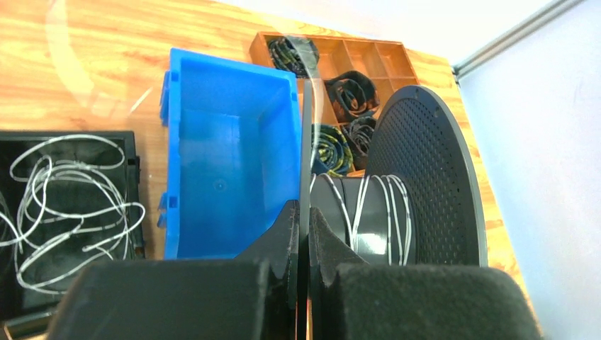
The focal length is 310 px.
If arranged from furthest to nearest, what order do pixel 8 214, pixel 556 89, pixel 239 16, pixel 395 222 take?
1. pixel 556 89
2. pixel 239 16
3. pixel 8 214
4. pixel 395 222

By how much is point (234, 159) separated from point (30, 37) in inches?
11.20

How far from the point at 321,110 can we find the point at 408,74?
0.857 feet

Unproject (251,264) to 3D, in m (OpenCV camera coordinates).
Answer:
(-0.006, 0.010, 0.035)

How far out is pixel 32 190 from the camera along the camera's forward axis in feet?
1.016

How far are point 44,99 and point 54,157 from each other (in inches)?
3.82

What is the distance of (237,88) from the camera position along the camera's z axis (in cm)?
39.8

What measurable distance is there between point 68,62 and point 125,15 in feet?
0.363

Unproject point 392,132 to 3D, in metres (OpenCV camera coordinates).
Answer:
(0.060, -0.028, 0.210)

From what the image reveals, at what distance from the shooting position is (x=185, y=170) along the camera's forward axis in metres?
0.406

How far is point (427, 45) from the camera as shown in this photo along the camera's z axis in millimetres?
765

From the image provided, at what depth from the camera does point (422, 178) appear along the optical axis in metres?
0.163

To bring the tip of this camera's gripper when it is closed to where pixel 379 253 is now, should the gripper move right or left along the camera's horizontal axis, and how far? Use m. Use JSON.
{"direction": "right", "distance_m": 0.040}

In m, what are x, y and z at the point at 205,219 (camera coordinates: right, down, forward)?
(-0.131, 0.060, 0.400)

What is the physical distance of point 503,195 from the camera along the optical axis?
2.607ft

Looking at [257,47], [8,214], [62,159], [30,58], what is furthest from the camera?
[257,47]

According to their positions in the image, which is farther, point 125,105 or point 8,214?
point 125,105

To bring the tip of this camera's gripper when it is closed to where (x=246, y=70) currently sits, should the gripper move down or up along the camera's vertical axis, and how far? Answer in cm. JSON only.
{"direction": "up", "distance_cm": 14.2}

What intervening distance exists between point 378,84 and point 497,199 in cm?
48.1

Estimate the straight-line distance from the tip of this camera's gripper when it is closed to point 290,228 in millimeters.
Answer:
41

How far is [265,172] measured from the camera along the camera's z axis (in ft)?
1.465

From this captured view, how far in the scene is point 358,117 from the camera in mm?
498

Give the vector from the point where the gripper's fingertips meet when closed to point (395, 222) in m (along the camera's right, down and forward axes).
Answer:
(0.050, 0.009, 0.020)

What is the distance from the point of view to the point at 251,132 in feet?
1.544

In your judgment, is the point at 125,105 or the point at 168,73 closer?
the point at 168,73

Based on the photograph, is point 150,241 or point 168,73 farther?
point 150,241

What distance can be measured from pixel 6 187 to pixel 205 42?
32.0 centimetres
